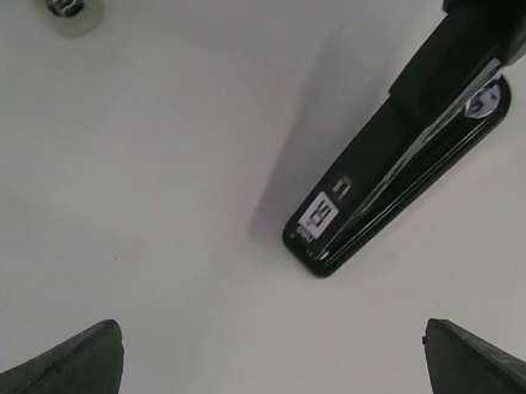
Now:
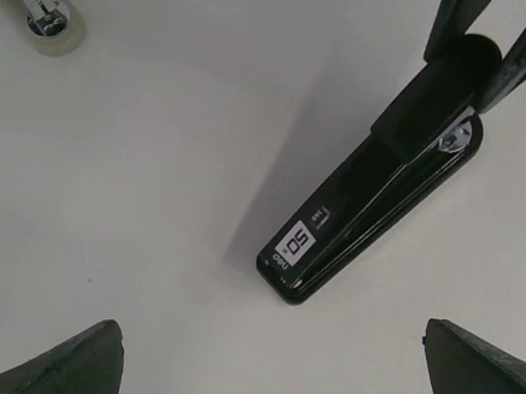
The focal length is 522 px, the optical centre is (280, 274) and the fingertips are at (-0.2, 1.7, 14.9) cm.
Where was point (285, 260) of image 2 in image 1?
[309, 233]
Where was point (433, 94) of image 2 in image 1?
[456, 49]
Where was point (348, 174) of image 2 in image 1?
[368, 141]
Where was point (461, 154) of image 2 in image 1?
[489, 120]
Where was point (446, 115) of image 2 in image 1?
[470, 69]
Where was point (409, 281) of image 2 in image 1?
[436, 252]
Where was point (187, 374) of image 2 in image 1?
[213, 350]
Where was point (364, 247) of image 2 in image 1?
[391, 218]
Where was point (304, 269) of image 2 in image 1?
[329, 241]
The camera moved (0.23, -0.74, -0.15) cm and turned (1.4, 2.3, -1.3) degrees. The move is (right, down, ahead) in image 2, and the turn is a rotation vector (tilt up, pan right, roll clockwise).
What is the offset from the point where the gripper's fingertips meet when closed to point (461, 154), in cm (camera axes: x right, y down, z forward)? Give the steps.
Same point in image 1: (489, 120)
Lens distortion: small
Corrected for the turn = (489, 120) rotated by (-1.4, -2.3, 1.3) degrees = (467, 140)
Disparity in y = 140 − 154 = -14 px
Pixels from centre = 140 − 274 = -134 px
Depth = (focal length × move down − pixels from centre × move ahead) / disparity = (522 × (-0.74) − (-134) × (-0.15)) / (-14) = (-386.28 − 20.1) / (-14) = -406.38 / (-14) = 29.0 cm
Right of the camera = (x − centre x) × depth / focal length = (461 − 280) × 29.0 / 522 = 10.1 cm
Down from the camera = (y − centre y) × depth / focal length = (154 − 274) × 29.0 / 522 = -6.7 cm
From the fingertips = (right, down, depth) − fingertips = (10.1, -6.7, 29.0) − (-0.2, 1.7, 14.9) = (10.3, -8.4, 14.1) cm
Between the fingers? no
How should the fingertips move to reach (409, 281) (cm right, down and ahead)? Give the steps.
Same point in image 1: (436, 252)
Lens distortion: small
Corrected for the turn = (436, 252) rotated by (-1.4, -2.3, 1.3) degrees = (414, 268)
Disparity in y = 268 − 281 = -13 px
Pixels from centre = 268 − 274 = -6 px
Depth = (focal length × move down − pixels from centre × move ahead) / disparity = (522 × (-0.74) − (-6) × (-0.15)) / (-13) = (-386.28 − 0.9) / (-13) = -387.18 / (-13) = 29.8 cm
Right of the camera = (x − centre x) × depth / focal length = (409 − 280) × 29.8 / 522 = 7.4 cm
Down from the camera = (y − centre y) × depth / focal length = (281 − 274) × 29.8 / 522 = 0.4 cm
From the fingertips = (right, down, depth) − fingertips = (7.4, 0.4, 29.8) − (-0.2, 1.7, 14.9) = (7.6, -1.3, 14.9) cm
Between the fingers? no
